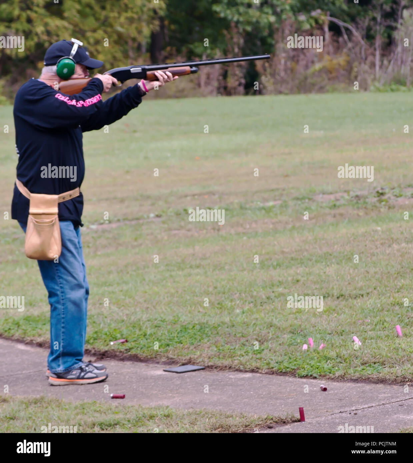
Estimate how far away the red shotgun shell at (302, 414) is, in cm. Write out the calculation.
Endpoints: (301, 406), (302, 422)
Actual span ≈ 8.4 cm
Span in pixels = √((302 - 301)² + (422 - 406)²) = 16 px
Focal length ≈ 1600 px
Depth = focal length · actual span / span in pixels = 1600 · 8.4 / 16 = 840.0 cm
